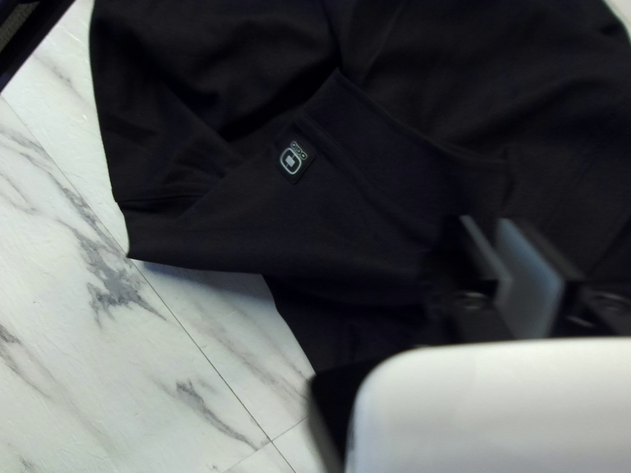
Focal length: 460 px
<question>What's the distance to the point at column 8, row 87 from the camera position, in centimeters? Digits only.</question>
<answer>31</answer>
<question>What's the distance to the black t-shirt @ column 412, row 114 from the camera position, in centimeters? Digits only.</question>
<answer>24</answer>
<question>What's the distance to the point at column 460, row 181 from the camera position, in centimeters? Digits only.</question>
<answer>23</answer>
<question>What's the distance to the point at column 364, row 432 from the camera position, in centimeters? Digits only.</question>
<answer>7</answer>
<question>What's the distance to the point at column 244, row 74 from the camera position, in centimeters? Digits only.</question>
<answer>25</answer>
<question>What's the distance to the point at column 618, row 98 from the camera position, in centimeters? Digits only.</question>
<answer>22</answer>
